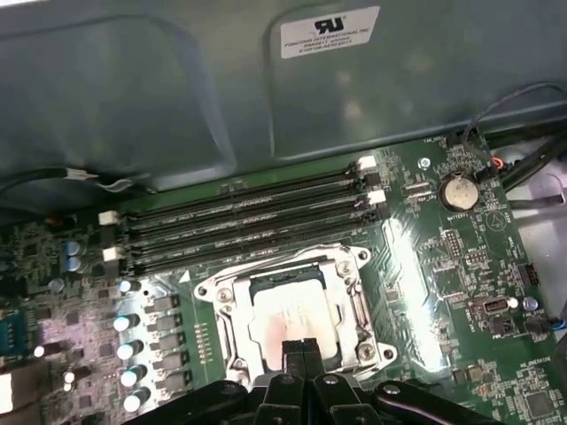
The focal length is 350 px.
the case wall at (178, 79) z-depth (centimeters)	11.8
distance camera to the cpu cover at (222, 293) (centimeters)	19.6
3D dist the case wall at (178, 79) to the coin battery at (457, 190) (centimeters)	16.8
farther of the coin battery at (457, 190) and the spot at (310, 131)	coin battery at (457, 190)
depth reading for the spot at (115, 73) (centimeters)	10.8
